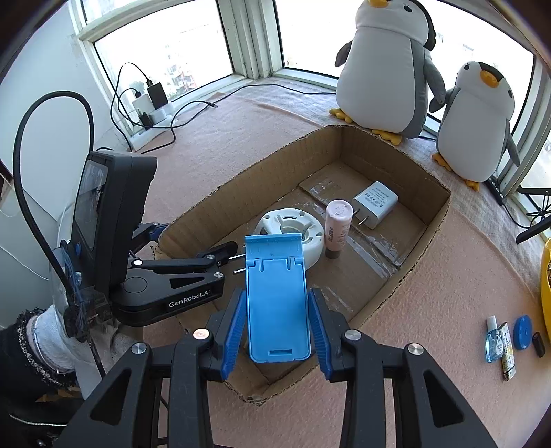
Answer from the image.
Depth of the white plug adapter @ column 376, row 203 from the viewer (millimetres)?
201 mm.
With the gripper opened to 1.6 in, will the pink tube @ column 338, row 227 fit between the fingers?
Yes.
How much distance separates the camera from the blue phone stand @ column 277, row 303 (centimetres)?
11.7 cm.
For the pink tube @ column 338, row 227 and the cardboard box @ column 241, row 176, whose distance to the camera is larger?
The cardboard box.
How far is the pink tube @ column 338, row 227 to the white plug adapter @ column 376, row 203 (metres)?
0.078 m.
